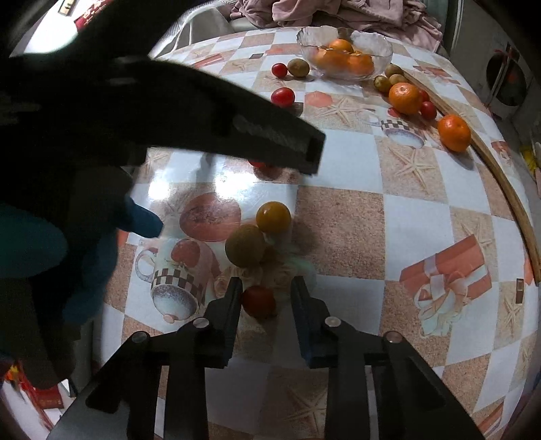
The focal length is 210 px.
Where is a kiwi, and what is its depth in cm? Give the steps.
Location: (245, 245)
Edges: (231, 262), (261, 232)
Size in the image = √((261 − 231)² + (262 − 232)²) = 42 px
True size ≈ 2.6 cm
Distance from the camera = focal length × true size / size in the image = 210 × 2.6 / 42 = 13.0 cm
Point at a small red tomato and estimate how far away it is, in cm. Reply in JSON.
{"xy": [282, 96], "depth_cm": 17.1}
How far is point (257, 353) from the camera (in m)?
0.117
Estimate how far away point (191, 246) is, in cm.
15.1
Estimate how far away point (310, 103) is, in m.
0.182
